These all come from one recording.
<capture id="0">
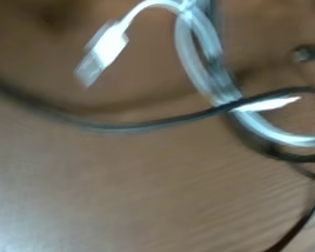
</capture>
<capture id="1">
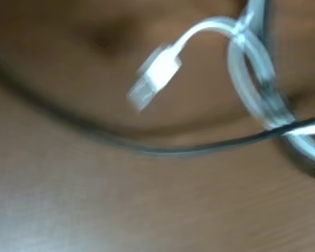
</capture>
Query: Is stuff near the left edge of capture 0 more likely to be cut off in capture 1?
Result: no
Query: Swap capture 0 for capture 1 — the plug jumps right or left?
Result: right
